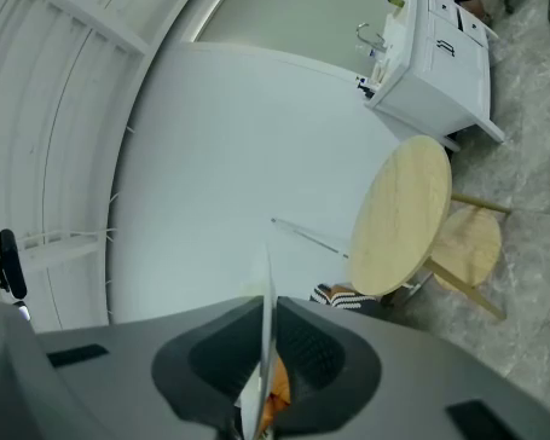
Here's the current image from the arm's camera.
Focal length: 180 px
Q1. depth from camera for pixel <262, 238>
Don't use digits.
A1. one hundred twenty-four centimetres

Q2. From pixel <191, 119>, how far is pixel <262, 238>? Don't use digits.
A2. one hundred one centimetres

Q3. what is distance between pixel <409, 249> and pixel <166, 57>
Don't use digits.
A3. two hundred three centimetres

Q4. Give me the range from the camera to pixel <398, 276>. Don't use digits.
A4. thirty-seven centimetres

